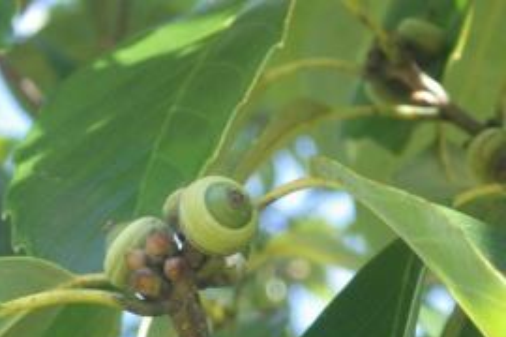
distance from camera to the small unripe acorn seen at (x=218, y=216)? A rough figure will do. About 12in.
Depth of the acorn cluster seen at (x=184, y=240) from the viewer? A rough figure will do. About 13in.
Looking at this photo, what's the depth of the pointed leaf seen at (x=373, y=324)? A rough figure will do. About 14in.
